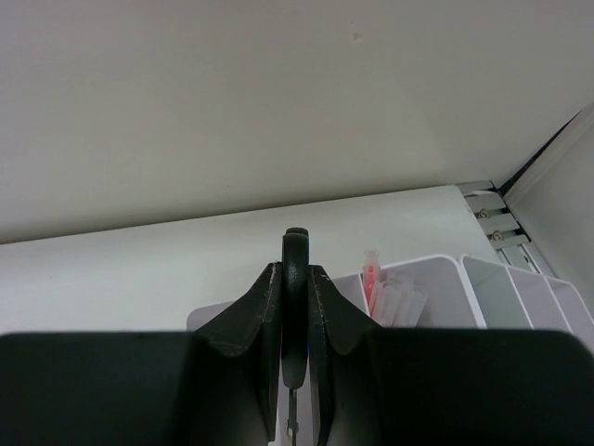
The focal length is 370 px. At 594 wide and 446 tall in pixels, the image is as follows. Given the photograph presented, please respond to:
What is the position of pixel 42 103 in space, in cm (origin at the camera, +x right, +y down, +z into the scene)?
(-14.0, -6.5, 20.1)

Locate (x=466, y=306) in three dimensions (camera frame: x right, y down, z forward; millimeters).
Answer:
(89, 43, 187)

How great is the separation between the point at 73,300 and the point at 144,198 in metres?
0.093

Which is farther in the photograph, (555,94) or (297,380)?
(555,94)

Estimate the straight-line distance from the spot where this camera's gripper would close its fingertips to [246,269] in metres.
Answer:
0.171

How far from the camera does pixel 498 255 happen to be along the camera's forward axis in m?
0.399

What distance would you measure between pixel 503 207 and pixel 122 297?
42.2 centimetres

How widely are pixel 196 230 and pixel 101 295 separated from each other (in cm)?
9.0

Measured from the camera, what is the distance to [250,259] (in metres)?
0.319

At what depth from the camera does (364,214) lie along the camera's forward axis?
0.367 m

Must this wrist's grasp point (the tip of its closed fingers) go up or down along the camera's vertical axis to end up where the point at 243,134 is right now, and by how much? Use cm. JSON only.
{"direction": "up", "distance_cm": 8.4}

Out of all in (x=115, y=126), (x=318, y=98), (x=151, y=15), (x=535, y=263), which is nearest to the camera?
(x=151, y=15)

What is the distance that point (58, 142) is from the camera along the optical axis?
22.6 centimetres

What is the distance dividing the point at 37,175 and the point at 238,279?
163mm

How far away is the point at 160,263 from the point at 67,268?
0.070 metres

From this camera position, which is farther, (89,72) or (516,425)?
(89,72)

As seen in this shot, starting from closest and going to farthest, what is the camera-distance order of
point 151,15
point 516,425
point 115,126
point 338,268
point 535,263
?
point 516,425 < point 151,15 < point 115,126 < point 338,268 < point 535,263

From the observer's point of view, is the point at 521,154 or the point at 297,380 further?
the point at 521,154

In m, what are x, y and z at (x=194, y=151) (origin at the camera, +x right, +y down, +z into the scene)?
(-0.072, -0.050, 0.265)

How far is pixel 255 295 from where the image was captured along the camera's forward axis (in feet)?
0.348

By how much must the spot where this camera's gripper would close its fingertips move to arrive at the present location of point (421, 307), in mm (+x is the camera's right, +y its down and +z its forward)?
(68, 25, 45)

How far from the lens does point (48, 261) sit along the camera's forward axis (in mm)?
287

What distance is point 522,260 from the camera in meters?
0.398

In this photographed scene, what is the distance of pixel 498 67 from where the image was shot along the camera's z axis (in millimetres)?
279

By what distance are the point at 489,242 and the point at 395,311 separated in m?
0.238

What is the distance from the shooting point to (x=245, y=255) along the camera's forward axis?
0.320 m

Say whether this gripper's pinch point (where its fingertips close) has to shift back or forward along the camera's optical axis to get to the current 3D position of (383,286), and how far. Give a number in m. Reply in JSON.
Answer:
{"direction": "forward", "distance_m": 0.047}
